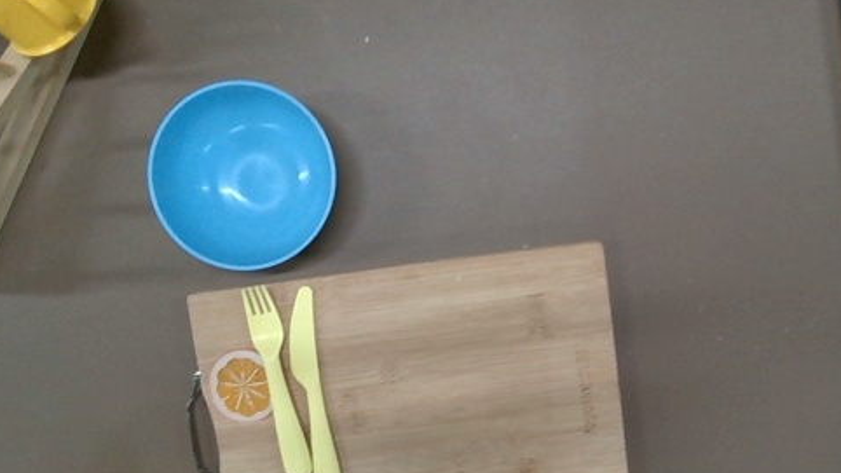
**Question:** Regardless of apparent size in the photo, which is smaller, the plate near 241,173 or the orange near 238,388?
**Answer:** The orange.

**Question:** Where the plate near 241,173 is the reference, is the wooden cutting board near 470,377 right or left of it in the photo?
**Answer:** Right.

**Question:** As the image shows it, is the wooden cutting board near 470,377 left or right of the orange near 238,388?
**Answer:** Right.

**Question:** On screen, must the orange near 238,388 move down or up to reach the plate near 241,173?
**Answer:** Up.

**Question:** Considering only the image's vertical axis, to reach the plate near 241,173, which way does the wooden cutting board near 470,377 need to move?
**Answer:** Up.

